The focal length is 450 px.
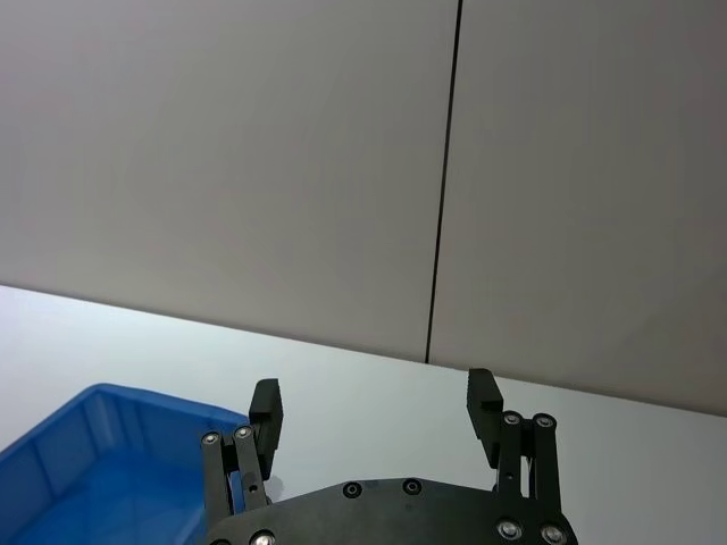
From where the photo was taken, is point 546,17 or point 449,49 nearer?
point 546,17

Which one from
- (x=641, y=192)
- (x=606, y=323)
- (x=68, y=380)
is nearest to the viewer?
(x=641, y=192)

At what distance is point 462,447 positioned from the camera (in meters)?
0.44

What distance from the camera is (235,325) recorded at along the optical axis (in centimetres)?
64.1

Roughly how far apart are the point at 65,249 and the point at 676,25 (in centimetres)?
79.9

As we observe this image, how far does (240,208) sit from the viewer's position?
0.57 meters

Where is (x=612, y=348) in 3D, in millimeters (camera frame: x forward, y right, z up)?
(494, 279, -83)

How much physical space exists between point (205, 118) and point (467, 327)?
40.4 cm

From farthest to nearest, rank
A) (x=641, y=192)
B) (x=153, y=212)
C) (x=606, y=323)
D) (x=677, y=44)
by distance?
(x=153, y=212) > (x=606, y=323) > (x=641, y=192) > (x=677, y=44)

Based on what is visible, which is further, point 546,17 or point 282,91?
point 282,91

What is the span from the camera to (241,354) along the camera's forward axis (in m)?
0.57

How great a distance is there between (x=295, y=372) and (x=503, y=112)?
0.37m

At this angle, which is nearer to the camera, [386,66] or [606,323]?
[386,66]

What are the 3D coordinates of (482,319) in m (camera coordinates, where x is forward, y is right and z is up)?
(0.529, 0.142, -0.055)

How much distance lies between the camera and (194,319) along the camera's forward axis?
65.8 cm

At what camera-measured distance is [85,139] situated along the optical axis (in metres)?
0.59

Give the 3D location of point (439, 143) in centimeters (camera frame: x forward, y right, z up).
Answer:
(46.9, 8.1, 13.6)

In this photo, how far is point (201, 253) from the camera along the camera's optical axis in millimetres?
613

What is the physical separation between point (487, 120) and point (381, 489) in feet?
1.35

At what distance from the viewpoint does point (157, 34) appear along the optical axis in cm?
51.3

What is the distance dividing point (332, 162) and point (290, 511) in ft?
1.46

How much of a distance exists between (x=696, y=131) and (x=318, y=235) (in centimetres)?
39.3

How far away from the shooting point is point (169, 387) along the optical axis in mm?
518
